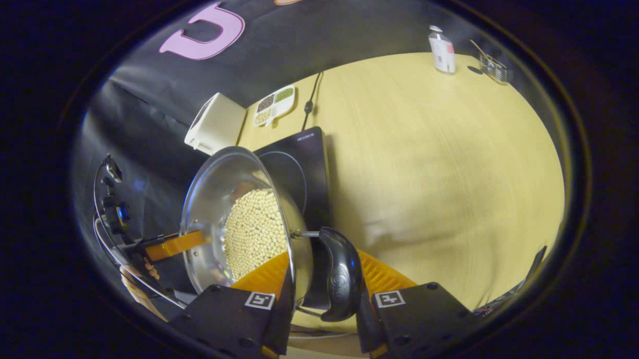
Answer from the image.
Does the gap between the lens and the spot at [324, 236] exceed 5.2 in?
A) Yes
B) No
B)
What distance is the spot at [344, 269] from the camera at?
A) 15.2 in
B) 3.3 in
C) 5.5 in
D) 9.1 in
B)
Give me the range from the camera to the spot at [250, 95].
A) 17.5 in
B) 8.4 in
A)
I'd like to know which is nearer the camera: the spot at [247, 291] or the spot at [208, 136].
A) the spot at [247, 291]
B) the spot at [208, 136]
A)
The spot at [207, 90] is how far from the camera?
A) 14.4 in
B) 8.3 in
A)
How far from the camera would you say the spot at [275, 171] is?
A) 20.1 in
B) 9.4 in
B)
